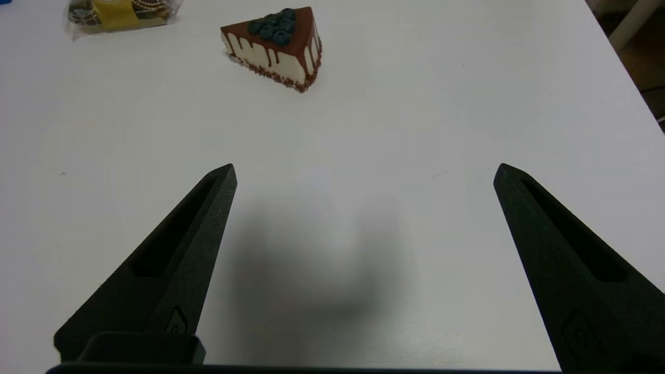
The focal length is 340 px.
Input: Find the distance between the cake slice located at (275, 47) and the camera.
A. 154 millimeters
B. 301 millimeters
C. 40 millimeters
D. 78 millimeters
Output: B
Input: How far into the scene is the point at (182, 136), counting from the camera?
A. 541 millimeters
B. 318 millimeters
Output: B
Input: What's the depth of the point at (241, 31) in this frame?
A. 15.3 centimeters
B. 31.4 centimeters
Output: B
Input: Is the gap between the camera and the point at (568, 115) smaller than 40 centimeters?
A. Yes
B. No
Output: A
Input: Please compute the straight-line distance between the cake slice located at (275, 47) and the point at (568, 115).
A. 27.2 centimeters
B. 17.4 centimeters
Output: A
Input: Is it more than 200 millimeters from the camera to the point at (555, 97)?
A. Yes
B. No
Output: A
